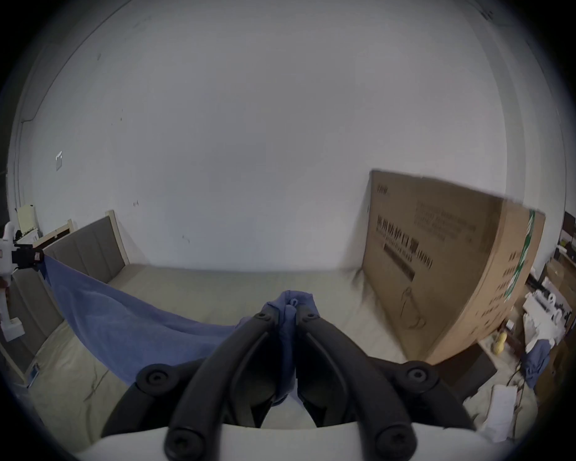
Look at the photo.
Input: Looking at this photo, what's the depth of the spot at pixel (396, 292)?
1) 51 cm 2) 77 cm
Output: 1) 51 cm
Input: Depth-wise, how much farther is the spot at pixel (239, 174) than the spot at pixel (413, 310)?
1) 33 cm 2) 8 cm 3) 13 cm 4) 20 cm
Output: 1) 33 cm
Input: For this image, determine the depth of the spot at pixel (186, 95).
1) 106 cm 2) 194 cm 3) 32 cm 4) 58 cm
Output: 4) 58 cm
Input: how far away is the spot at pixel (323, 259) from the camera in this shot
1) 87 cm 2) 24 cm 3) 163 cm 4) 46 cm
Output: 1) 87 cm
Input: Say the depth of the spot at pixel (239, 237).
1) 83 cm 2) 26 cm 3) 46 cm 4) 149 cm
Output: 1) 83 cm
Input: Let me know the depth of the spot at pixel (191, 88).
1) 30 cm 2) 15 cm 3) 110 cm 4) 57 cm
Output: 4) 57 cm
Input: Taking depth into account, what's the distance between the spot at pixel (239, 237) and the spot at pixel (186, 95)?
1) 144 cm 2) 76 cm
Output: 2) 76 cm
